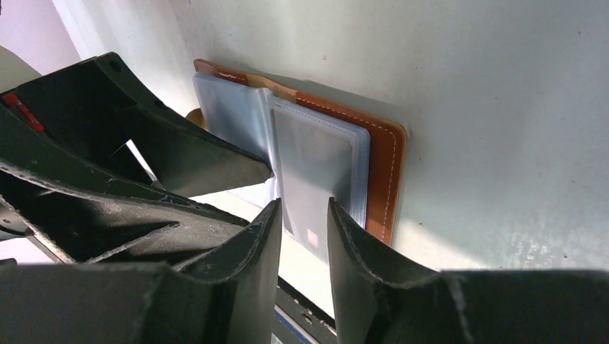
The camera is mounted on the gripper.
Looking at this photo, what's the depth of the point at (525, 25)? 77 mm
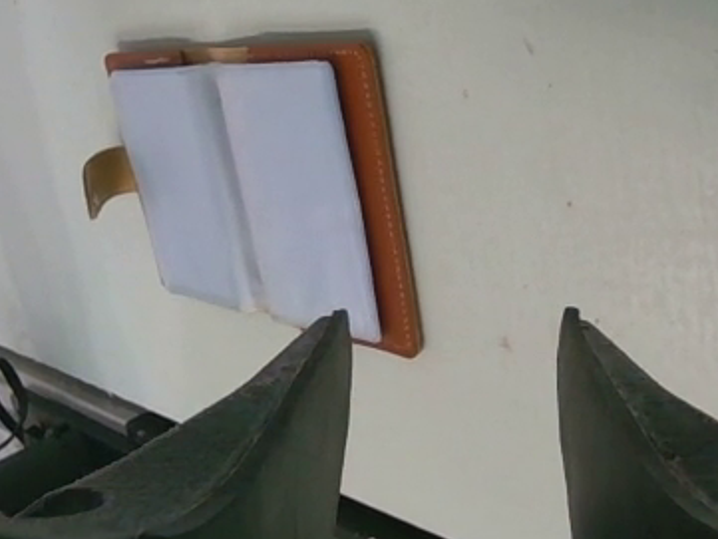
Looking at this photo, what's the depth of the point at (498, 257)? 246 mm
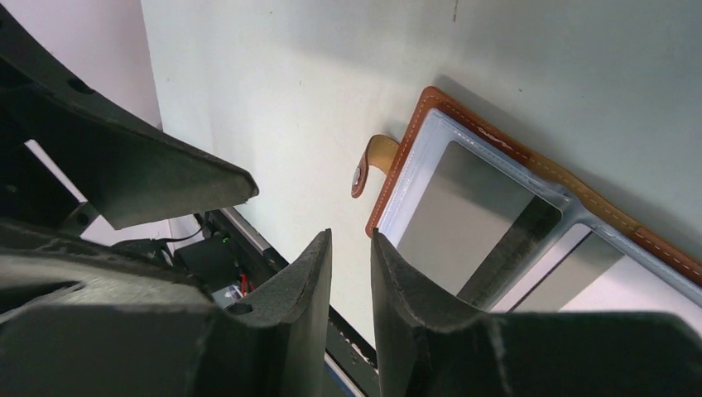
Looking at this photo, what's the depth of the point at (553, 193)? 138 mm
